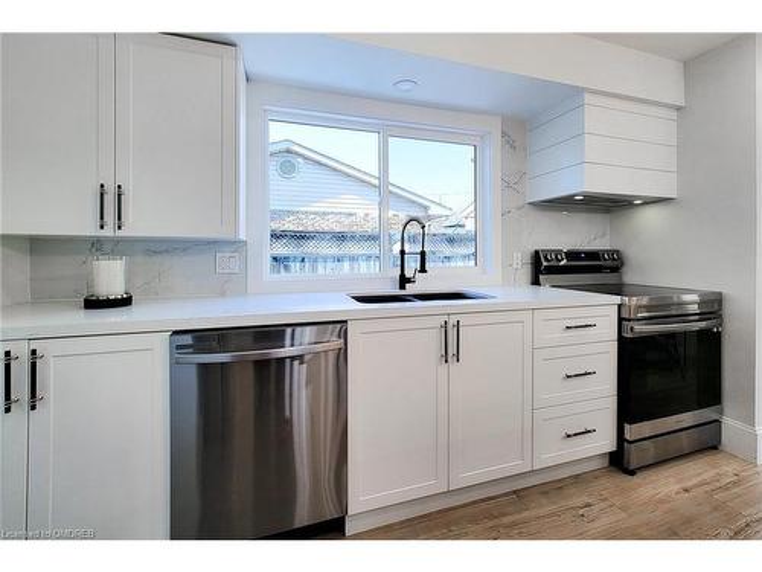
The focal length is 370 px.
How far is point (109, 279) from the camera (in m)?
1.57
